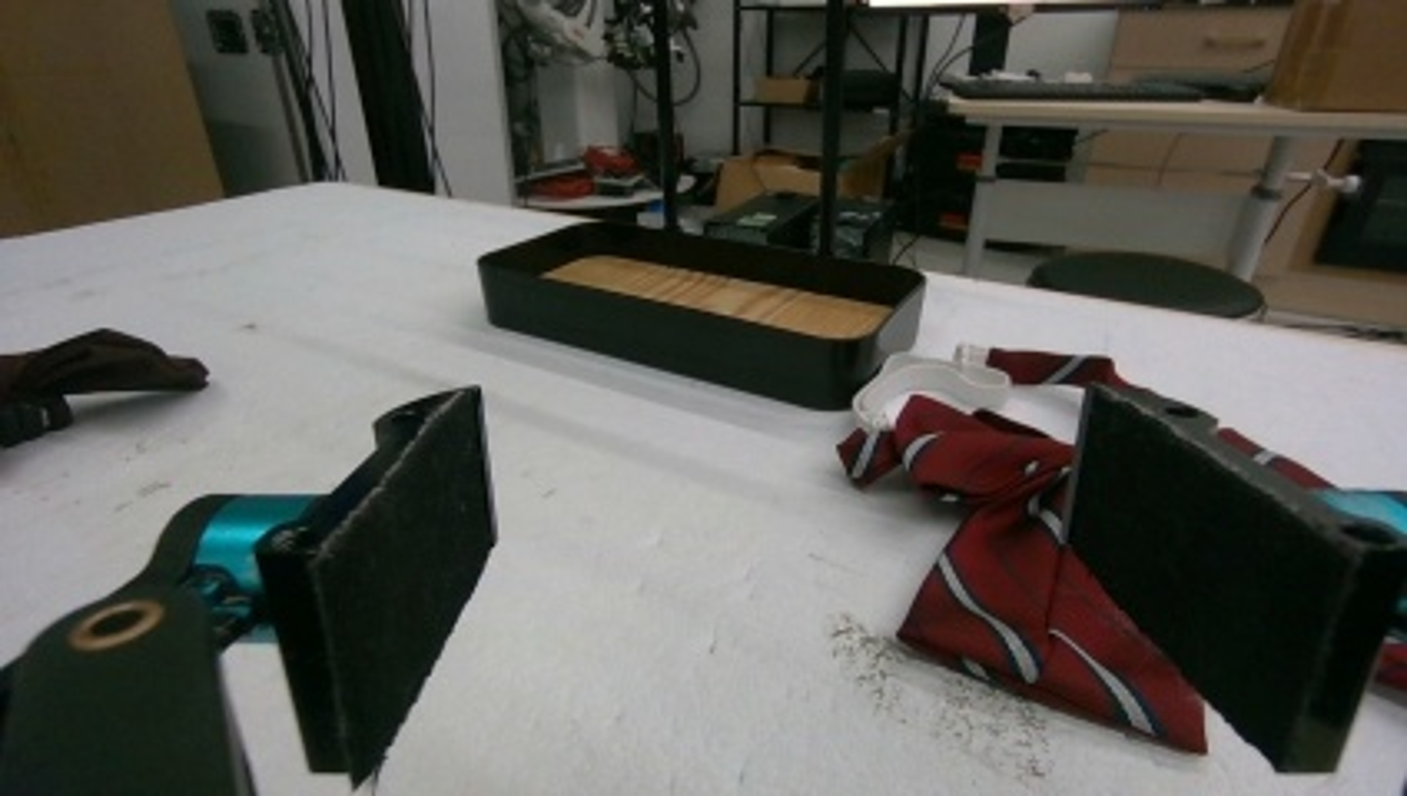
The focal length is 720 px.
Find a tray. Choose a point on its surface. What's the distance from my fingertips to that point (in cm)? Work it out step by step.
Where the fingertips would meet: pixel (760, 438), depth ≈ 11.2 cm
Tray: pixel (841, 310), depth ≈ 34.0 cm
Forward = object depth - fingertip depth = 34.0 - 11.2 = 22.8 cm
Right of the fingertips ≈ 5.6 cm
Down from the fingertips ≈ -4.7 cm
Distance = √(forward² + right² + down²) = √(22.8² + 5.6² + (-4.7)²) = 23.9 cm
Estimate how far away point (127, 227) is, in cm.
52.8
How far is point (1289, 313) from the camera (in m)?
2.067
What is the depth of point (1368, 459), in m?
0.240
